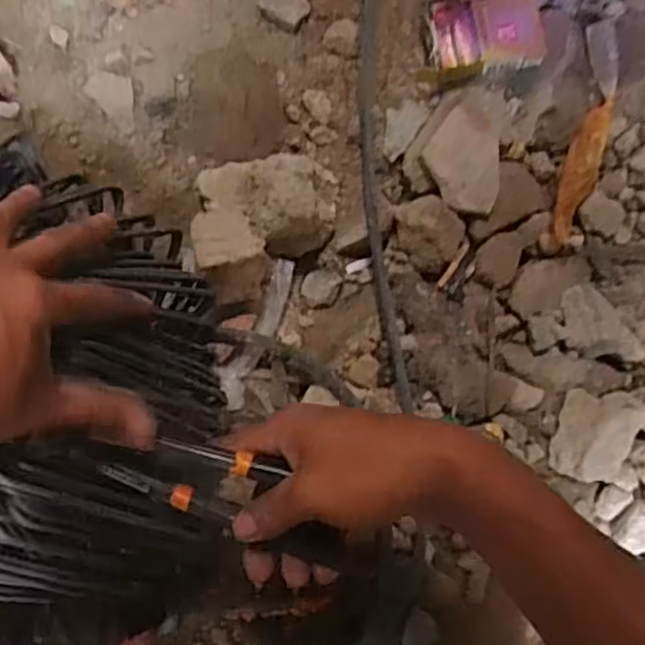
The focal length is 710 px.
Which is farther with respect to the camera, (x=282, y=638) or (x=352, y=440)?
(x=282, y=638)

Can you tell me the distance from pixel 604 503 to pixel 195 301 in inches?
13.84

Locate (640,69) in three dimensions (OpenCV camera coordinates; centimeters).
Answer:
(26.0, -20.6, 59.6)

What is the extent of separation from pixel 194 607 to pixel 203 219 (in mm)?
284

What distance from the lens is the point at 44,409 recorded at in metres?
0.34

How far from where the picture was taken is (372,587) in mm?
522

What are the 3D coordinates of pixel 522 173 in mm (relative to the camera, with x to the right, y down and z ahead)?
(159, -119, 576)

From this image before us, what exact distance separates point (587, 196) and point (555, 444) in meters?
0.20

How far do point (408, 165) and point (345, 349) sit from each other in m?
0.15

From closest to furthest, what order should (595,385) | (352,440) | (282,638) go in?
1. (352,440)
2. (282,638)
3. (595,385)

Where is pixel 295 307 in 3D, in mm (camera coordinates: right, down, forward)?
(-21, -12, 557)

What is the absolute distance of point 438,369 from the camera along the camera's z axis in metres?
0.55

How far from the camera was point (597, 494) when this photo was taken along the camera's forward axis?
0.56 metres

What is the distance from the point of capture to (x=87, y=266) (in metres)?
0.46

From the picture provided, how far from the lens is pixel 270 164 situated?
0.53 meters

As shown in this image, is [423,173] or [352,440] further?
[423,173]

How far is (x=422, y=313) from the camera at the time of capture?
561mm

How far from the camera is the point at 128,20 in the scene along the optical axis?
54.5 centimetres

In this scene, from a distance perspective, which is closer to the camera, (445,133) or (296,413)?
(296,413)

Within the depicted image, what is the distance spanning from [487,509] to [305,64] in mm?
381

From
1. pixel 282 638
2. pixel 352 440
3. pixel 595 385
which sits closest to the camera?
pixel 352 440

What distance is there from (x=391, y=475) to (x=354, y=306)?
0.776ft

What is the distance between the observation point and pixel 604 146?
0.59 metres
